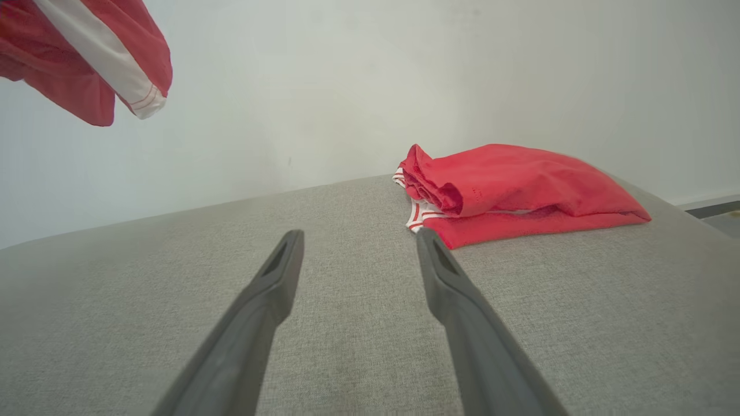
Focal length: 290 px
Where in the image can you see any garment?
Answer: (87, 52)
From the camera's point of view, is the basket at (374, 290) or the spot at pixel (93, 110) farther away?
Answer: I can't find the basket in this picture.
